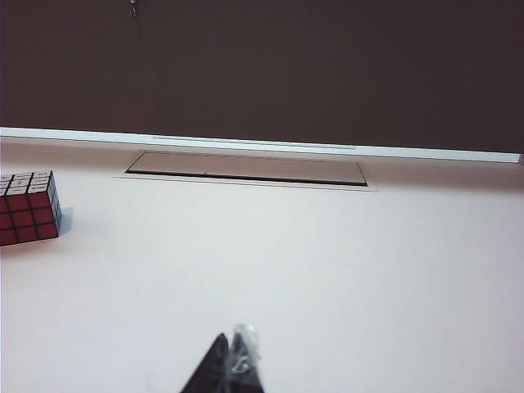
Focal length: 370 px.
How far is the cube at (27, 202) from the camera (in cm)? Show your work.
True size ≈ 7.6 cm
Edges: (24, 173), (32, 240)
Apparent size = √((32 - 24)² + (240 - 173)²) = 67 px
Depth = focal length · true size / apparent size = 370 · 7.6 / 67 = 42.0 cm
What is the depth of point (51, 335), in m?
0.291
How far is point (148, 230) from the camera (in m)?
0.430
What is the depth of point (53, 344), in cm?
28.4
